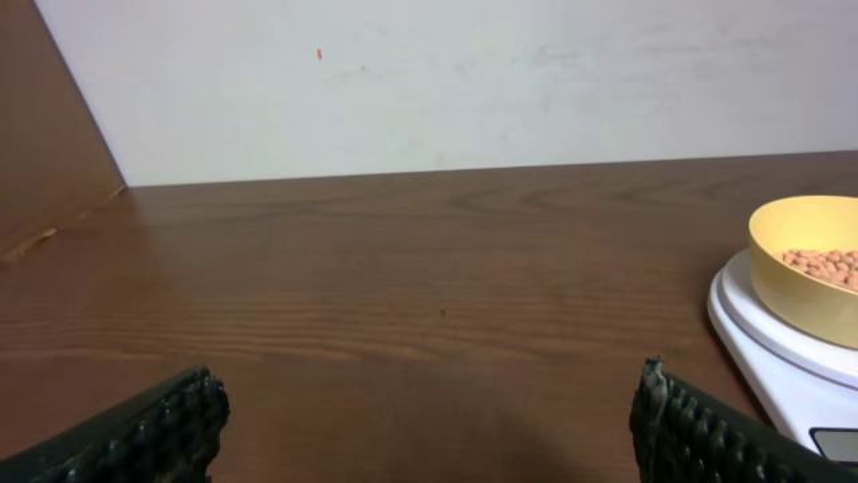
To be level with the small round beans seen at (825, 266), the gripper must still advance 18.1 cm.
